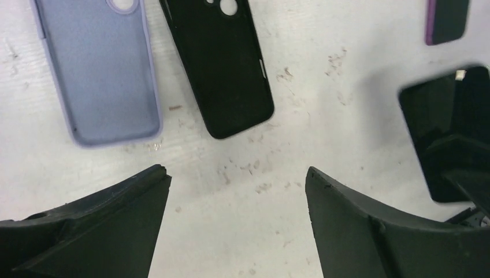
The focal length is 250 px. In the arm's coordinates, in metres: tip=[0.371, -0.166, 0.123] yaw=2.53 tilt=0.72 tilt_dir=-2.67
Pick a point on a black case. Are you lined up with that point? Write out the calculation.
Black case: at (222, 64)
Where the gripper would land, going straight down: (195, 129)
Error right in the picture ≈ 0.027 m
Error up in the picture ≈ 0.063 m
Picture right, in the arm's axes = (cos(yaw), sin(yaw)) = (cos(2.53), sin(2.53)) = (-0.819, 0.574)
Picture up, in the arm's axes = (-sin(yaw), cos(yaw)) = (-0.574, -0.819)
Move = error right * picture right + error up * picture up = 0.027 * (-0.819, 0.574) + 0.063 * (-0.574, -0.819) = (-0.058, -0.036) m
Target = tip + move = (0.371, -0.166) + (-0.058, -0.036) = (0.313, -0.202) m
Distance to move = sqrt((-0.058)^2 + (-0.036)^2) = 0.068 m
Lined up (within 0.02 m)? 0.068 >= 0.02, so no
